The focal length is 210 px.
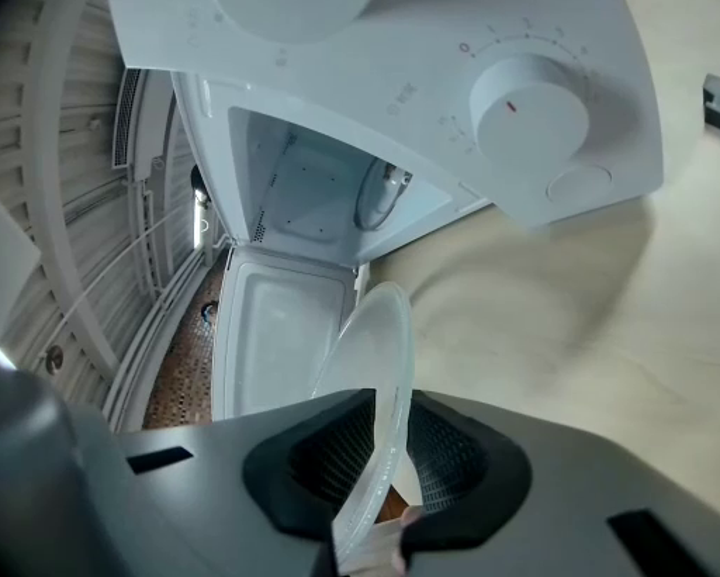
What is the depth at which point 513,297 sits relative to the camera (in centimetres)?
14.6

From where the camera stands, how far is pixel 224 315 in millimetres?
334

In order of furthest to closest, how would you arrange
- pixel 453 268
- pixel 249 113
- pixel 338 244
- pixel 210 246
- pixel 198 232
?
pixel 210 246, pixel 198 232, pixel 338 244, pixel 453 268, pixel 249 113

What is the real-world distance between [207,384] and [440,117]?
351.1cm

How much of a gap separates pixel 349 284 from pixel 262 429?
0.36 meters

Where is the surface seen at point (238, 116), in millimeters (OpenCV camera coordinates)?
(-86, -116, 112)

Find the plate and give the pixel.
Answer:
[376, 382]

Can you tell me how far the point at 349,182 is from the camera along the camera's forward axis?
45.2 centimetres

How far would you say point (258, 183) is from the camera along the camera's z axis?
32.8 cm

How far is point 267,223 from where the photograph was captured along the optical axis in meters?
0.37

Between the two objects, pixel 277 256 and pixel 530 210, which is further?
pixel 277 256

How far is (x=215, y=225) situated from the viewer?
3.75 metres

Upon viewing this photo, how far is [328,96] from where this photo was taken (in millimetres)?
63

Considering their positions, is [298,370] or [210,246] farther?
[210,246]

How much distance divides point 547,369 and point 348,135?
0.683 ft

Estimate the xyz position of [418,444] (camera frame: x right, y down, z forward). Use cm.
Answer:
(2.7, 7.8, 9.0)

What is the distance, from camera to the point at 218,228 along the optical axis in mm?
3873

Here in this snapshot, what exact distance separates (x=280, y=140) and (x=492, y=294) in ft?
1.46
